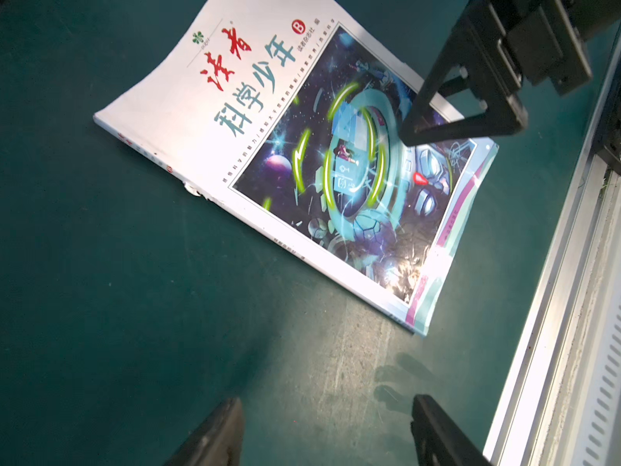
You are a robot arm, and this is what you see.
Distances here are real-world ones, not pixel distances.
> How long would a straight line from the spot at (66, 256) to the spot at (261, 360) be?
128 millimeters
> How far is the spot at (58, 338) from the spot at (113, 319)?
27 millimeters
> What is the Euclidean distance between the spot at (220, 129) and the spot at (63, 105)?
91 millimeters
